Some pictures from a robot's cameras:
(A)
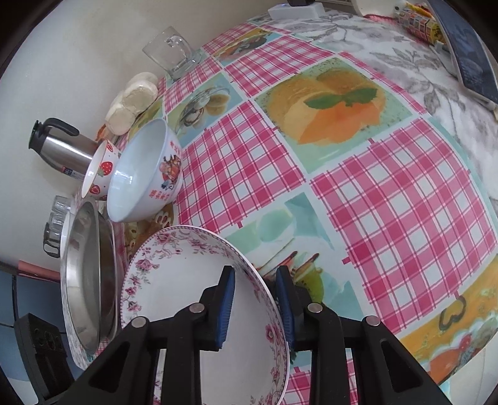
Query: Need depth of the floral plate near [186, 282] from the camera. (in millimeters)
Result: 143 millimeters.
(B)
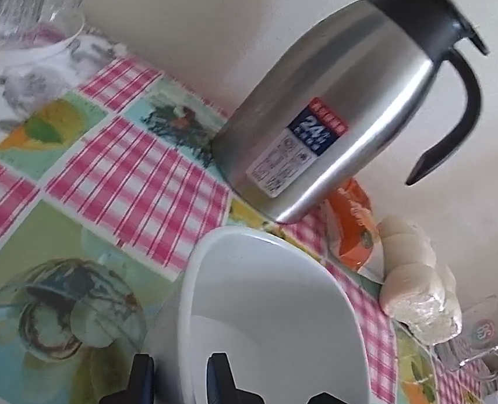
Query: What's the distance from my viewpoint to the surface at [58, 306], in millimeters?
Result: 158 millimeters.
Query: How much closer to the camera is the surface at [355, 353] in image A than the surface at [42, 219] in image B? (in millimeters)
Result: 133 millimeters.
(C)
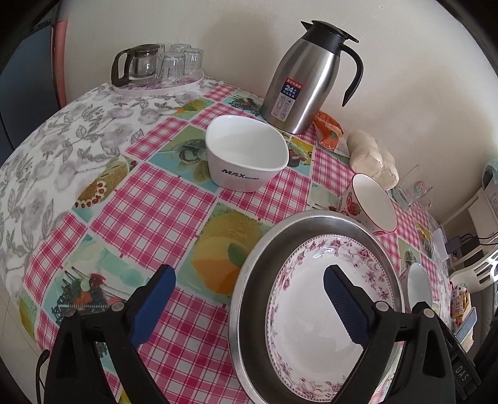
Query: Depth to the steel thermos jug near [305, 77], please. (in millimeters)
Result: 290 millimeters.
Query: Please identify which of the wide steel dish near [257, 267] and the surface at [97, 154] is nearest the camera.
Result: The wide steel dish near [257, 267].
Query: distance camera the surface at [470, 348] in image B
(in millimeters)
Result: 435 millimeters.
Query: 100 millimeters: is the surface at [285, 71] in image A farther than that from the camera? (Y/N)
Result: Y.
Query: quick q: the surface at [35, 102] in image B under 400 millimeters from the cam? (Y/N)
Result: Y.
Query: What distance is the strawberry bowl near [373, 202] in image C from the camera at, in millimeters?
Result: 299 millimeters.
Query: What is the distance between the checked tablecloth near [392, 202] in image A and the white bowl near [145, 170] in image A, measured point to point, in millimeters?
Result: 243 millimeters.
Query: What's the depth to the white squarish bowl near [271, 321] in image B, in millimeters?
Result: 189 millimeters.
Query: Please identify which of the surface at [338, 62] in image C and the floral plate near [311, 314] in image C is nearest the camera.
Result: The floral plate near [311, 314] in image C.
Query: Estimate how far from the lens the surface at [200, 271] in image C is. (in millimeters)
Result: 191 millimeters.
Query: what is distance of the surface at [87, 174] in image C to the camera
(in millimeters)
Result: 200 millimeters.
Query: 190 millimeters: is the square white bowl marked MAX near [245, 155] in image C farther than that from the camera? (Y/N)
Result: Y.
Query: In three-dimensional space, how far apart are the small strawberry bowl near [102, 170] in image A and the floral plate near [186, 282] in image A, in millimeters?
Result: 231 millimeters.
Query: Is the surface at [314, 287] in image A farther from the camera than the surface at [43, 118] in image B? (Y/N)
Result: N.
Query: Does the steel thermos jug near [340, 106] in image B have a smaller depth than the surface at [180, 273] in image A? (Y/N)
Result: N.
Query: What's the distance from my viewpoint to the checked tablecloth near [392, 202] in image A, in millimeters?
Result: 101 millimeters.
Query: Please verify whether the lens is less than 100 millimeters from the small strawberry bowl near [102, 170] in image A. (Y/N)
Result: N.
